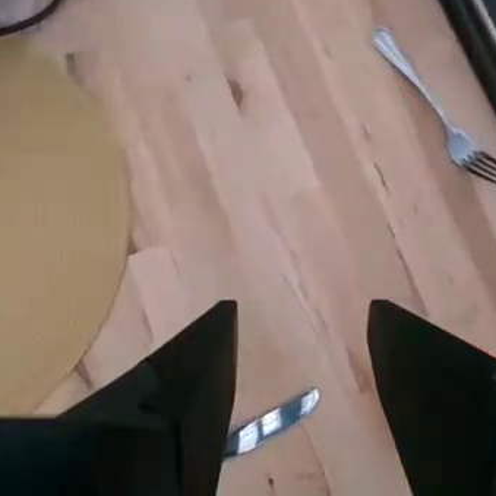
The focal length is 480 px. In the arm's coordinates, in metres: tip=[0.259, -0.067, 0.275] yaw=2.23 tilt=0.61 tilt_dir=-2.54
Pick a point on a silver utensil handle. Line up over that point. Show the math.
Silver utensil handle: pixel (386, 44)
Spot straight below the gripper: (257, 347)
Gap right in the image ≈ 0.123 m
Gap up in the image ≈ 0.281 m
Image right, in the arm's axes = (cos(yaw), sin(yaw)) = (cos(2.23), sin(2.23)) = (-0.612, 0.790)
Image up, in the arm's axes = (-sin(yaw), cos(yaw)) = (-0.790, -0.612)
Move = gap right · image right + gap up · image up = 0.123 · (-0.612, 0.790) + 0.281 · (-0.790, -0.612) = (-0.297, -0.075) m
New position = tip + move = (0.259, -0.067) + (-0.297, -0.075) = (-0.038, -0.142) m
Distance to move = √((-0.297)² + (-0.075)²) = 0.306 m
Already lined up (within 0.02 m)? 0.306 ≥ 0.02, so no
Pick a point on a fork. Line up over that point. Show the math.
Fork: pixel (470, 158)
Spot straight below the gripper: (257, 347)
Gap right in the image ≈ 0.194 m
Gap up in the image ≈ 0.167 m
Image right, in the arm's axes = (cos(yaw), sin(yaw)) = (cos(2.23), sin(2.23)) = (-0.612, 0.790)
Image up, in the arm's axes = (-sin(yaw), cos(yaw)) = (-0.790, -0.612)
Move = gap right · image right + gap up · image up = 0.194 · (-0.612, 0.790) + 0.167 · (-0.790, -0.612) = (-0.251, 0.051) m
New position = tip + move = (0.259, -0.067) + (-0.251, 0.051) = (0.008, -0.016) m
Distance to move = √((-0.251)² + 0.051²) = 0.256 m
Already lined up (within 0.02 m)? 0.256 ≥ 0.02, so no
